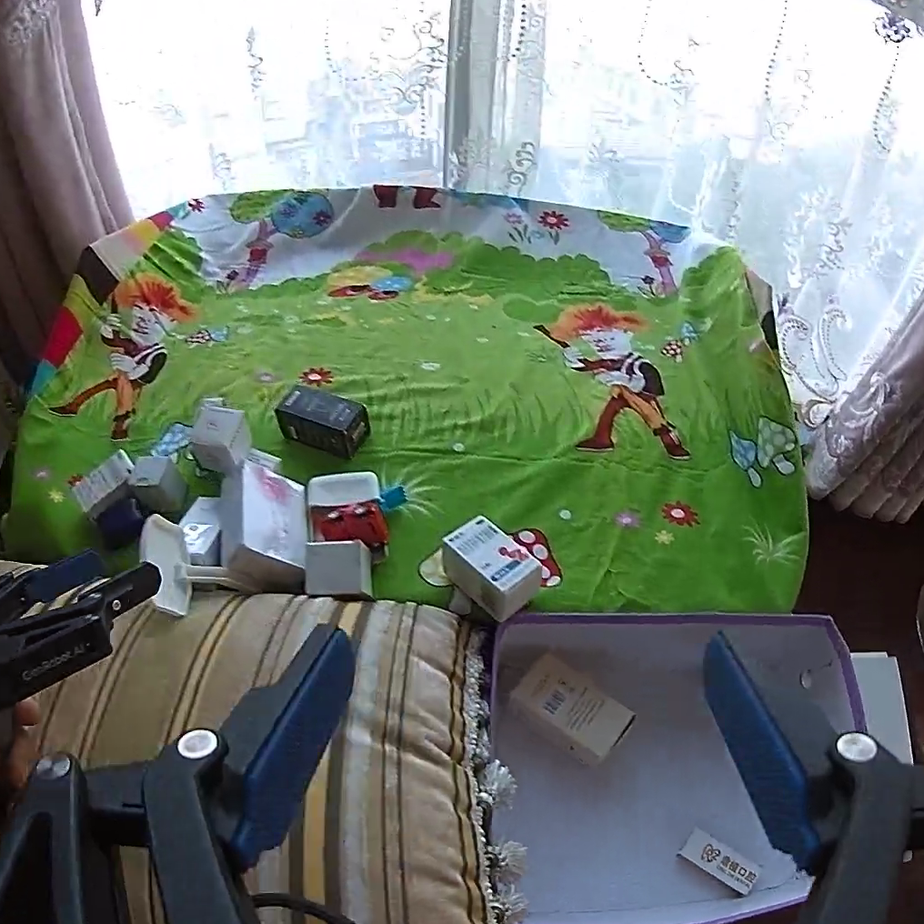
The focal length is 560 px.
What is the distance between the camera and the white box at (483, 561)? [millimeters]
I'd say 407 millimeters.
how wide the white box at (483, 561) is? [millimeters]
Looks like 77 millimeters.
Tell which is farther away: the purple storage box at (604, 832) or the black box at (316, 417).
The black box is further.
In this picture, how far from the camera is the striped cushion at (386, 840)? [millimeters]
Maybe 237 millimeters.
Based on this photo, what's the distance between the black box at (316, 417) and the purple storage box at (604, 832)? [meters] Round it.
I'd say 0.45 meters.
